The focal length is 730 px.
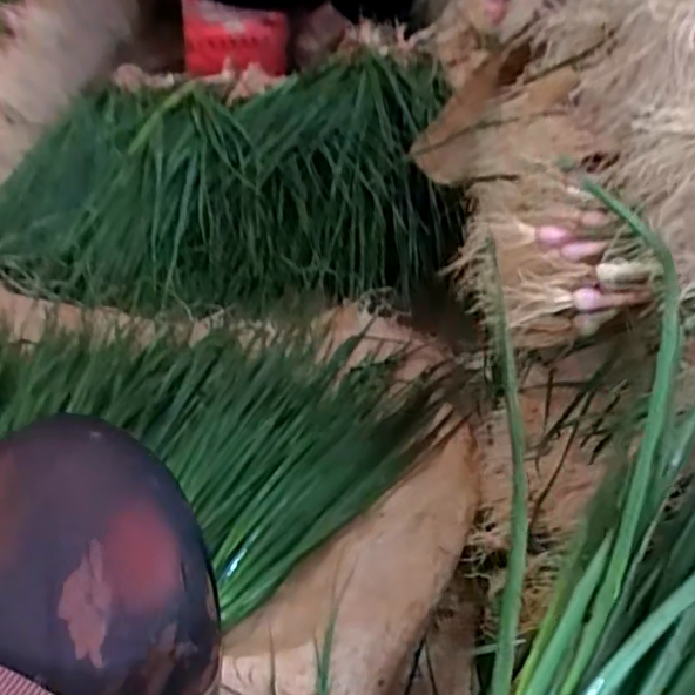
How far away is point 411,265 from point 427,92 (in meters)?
0.35

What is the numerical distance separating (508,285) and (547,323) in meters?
0.04

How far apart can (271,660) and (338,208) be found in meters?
0.73

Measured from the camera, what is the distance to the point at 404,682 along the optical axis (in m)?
0.64

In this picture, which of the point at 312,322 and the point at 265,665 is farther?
the point at 312,322

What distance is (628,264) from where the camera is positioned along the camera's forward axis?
462mm

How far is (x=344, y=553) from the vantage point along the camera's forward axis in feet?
2.28

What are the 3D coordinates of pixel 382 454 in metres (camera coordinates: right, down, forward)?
(0.039, 0.123, 0.822)

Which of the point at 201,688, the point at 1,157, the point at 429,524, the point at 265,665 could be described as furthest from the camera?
the point at 1,157

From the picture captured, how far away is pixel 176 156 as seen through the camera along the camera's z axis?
1259 millimetres

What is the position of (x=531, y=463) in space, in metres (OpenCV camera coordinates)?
(0.173, 0.110, 0.692)

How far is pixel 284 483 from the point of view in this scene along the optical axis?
780 millimetres

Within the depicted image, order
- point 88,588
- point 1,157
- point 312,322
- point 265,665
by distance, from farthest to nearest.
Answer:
point 1,157 > point 312,322 > point 265,665 > point 88,588

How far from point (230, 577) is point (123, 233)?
651 millimetres

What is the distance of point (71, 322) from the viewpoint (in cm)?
104.9

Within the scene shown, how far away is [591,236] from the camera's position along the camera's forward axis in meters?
0.48

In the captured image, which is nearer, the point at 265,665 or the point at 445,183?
the point at 265,665

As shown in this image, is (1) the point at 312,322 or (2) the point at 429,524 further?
(1) the point at 312,322

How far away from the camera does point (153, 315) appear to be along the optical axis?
110.0cm

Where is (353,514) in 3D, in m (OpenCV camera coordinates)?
(0.007, 0.176, 0.752)

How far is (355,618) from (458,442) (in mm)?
263

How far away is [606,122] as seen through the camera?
51.0 cm

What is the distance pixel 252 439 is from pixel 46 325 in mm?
425
